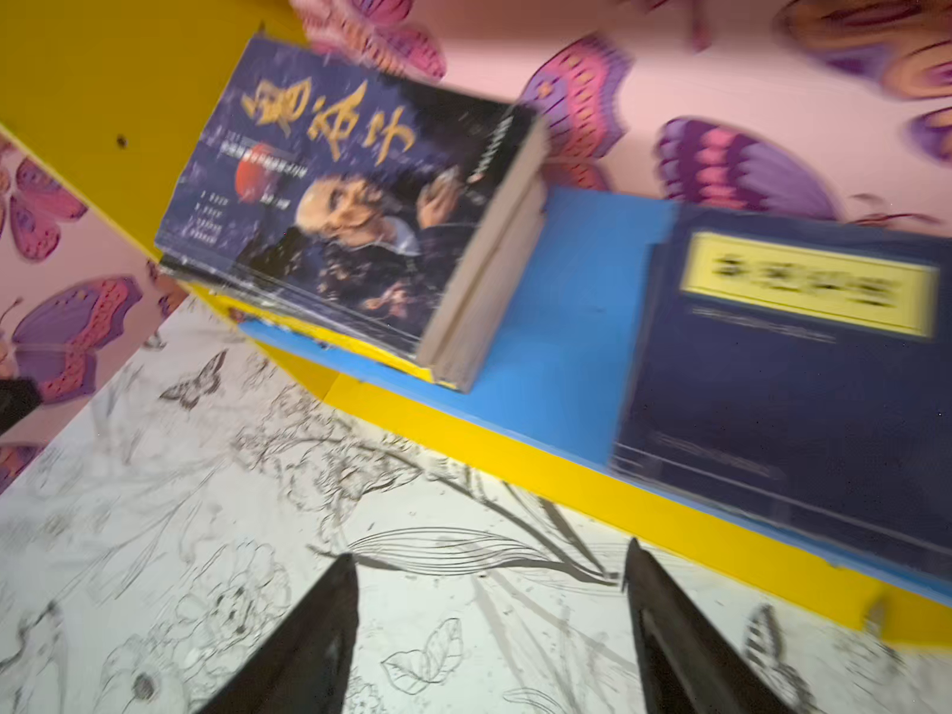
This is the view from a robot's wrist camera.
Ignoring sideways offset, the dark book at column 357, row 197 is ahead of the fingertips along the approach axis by 6.6 inches.
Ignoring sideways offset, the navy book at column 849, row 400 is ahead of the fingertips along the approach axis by 3.1 inches.
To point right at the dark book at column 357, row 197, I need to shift 2.8 inches to the left and 2.3 inches up.
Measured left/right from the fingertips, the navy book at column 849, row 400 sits 6.0 inches to the right.
